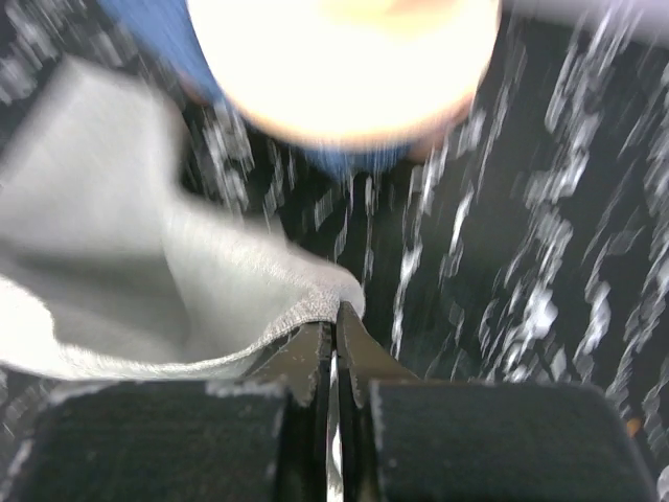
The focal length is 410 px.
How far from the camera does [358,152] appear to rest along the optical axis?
0.317 metres

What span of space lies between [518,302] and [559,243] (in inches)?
2.86

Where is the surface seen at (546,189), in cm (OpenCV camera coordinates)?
(20.6, -6.5, 40.3)

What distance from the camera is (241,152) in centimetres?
41.9

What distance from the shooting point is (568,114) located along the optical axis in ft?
1.390

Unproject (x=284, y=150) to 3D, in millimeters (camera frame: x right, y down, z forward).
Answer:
(-55, -108, 419)

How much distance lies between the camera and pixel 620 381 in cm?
35.7

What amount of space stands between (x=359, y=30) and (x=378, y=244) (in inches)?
7.36

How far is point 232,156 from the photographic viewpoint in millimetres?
418

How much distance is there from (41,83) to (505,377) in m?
0.566

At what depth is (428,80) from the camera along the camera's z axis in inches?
11.98

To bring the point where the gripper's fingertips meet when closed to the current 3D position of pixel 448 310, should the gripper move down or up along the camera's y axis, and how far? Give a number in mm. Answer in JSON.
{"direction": "down", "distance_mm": 31}

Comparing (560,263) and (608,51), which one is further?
(608,51)

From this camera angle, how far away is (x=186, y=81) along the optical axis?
0.442 metres

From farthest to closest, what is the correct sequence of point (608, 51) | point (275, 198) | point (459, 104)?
point (608, 51)
point (275, 198)
point (459, 104)

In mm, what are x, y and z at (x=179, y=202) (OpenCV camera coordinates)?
(-160, -53, 410)

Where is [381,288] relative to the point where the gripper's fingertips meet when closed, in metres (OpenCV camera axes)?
(0.041, 0.011, 0.233)

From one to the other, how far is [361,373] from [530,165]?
39.6 centimetres

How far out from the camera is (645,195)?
1.312 ft

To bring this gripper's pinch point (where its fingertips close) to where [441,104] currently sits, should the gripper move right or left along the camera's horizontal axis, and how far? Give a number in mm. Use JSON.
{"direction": "right", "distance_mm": 81}

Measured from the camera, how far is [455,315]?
37.4 cm

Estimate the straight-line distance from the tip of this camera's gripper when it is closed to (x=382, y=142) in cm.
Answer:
20.1

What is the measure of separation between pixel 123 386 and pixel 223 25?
0.321 meters

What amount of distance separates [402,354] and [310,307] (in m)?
0.257

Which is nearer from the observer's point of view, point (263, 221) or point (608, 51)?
point (263, 221)

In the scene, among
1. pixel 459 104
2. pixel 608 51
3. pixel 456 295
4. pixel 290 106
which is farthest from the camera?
pixel 608 51
